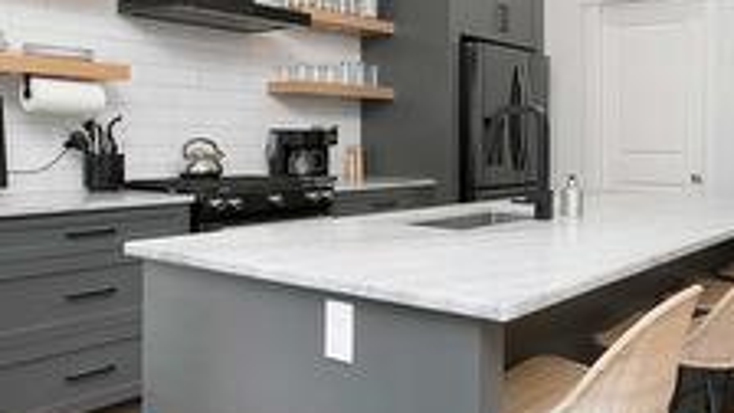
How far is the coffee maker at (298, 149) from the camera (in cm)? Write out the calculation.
Opposite edges: (267, 143), (338, 143)
Physical span ~ 39.2 cm
Span in pixels = 338 - 267 = 71 px
Focal length ~ 790 px
Distance = focal length * physical span / span in pixels = 790 * 39.2 / 71 = 436.2 cm
